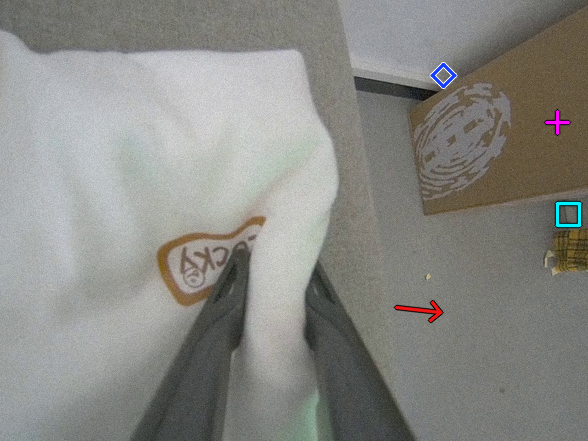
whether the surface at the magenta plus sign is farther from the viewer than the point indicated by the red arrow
no

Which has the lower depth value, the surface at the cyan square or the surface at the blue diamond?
the surface at the blue diamond

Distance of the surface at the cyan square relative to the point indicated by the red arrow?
53.7 cm

